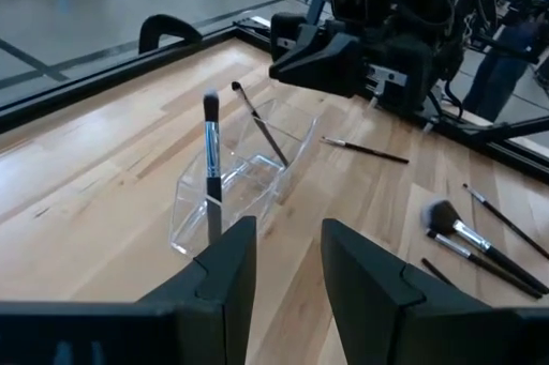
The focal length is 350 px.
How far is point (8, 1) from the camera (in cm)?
238.4
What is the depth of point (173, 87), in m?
0.501
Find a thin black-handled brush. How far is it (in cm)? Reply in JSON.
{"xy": [444, 222], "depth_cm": 41.8}
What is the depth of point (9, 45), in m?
1.988
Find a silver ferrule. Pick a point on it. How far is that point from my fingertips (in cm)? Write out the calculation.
Where the fingertips would meet: at (296, 236), depth: about 11.0 cm
Silver ferrule: at (210, 125), depth: about 28.2 cm
Ahead = object depth - fingertip depth = 28.2 - 11.0 = 17.2 cm
Right of the fingertips: about -5.3 cm
Down from the fingertips: about -6.0 cm
Distance = sqrt(ahead^2 + right^2 + down^2) = sqrt(17.2^2 + (-5.3)^2 + (-6.0)^2) = 19.0 cm
